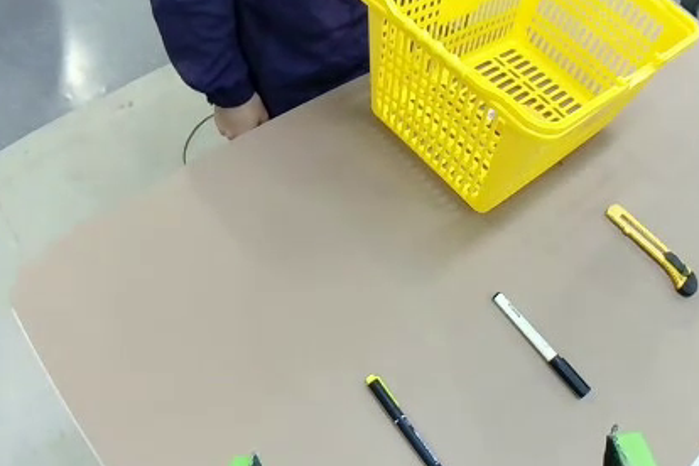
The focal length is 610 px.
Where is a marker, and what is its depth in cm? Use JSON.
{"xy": [541, 343], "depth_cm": 59.9}
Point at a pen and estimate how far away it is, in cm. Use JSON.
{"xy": [414, 436], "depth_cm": 52.8}
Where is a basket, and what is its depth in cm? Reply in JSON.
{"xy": [532, 29], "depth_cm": 79.5}
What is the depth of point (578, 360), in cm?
60.2
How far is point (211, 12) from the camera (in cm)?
74.9
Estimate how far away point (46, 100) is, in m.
1.739
